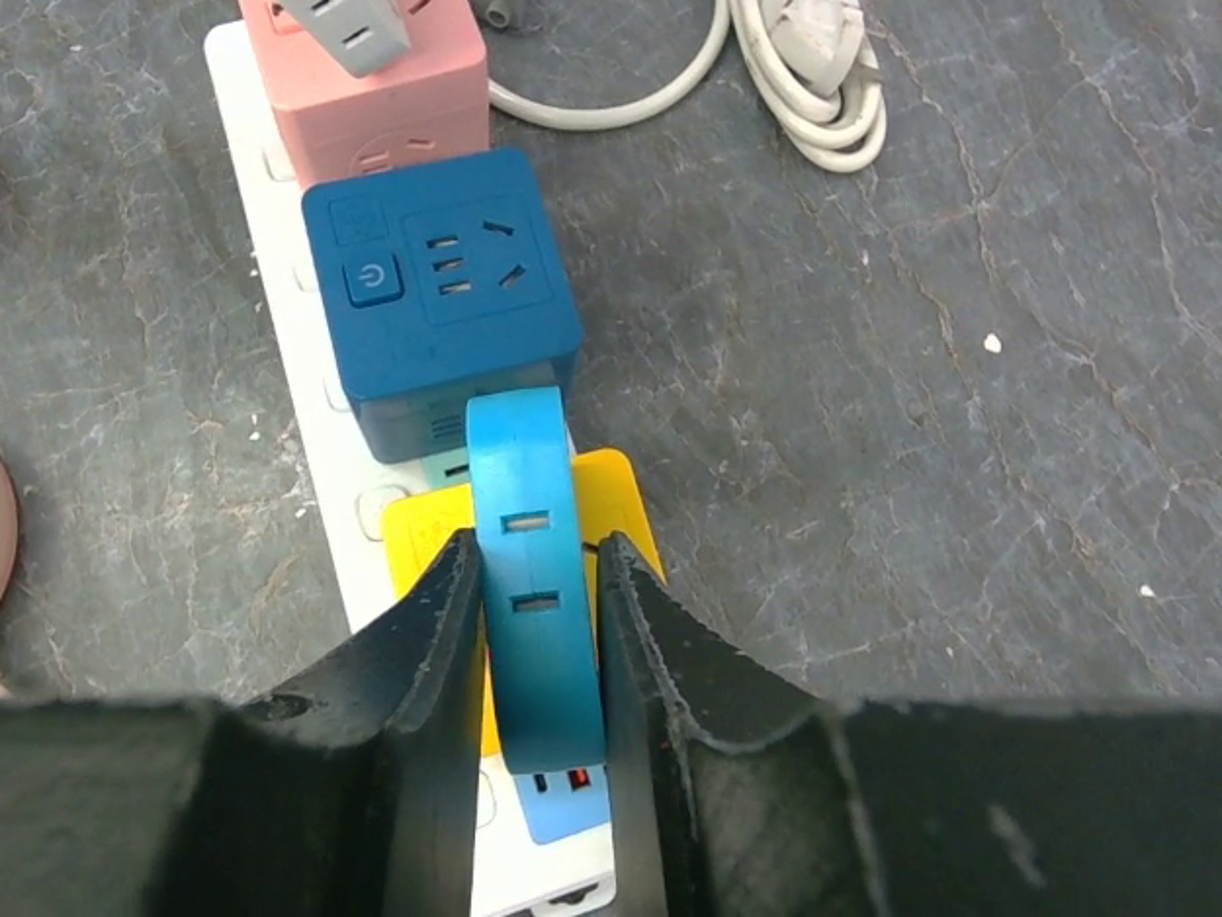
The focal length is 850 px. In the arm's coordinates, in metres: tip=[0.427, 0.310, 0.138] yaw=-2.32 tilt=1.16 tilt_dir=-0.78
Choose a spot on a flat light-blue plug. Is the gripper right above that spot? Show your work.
Flat light-blue plug: at (517, 470)
Spot straight below the gripper: (543, 545)
Error right in the image ≈ -0.005 m
Error up in the image ≈ 0.009 m
Image right, in the arm's axes = (cos(yaw), sin(yaw)) = (cos(-2.32), sin(-2.32)) = (-0.681, -0.732)
Image up, in the arm's axes = (-sin(yaw), cos(yaw)) = (0.732, -0.681)
Move = error right · image right + error up · image up = -0.005 · (-0.681, -0.732) + 0.009 · (0.732, -0.681) = (0.010, -0.002) m
New position = tip + move = (0.427, 0.310) + (0.010, -0.002) = (0.437, 0.308) m
Distance to move = √(0.010² + (-0.002)²) = 0.010 m
Lined up (within 0.02 m)? 0.010 < 0.02, so yes
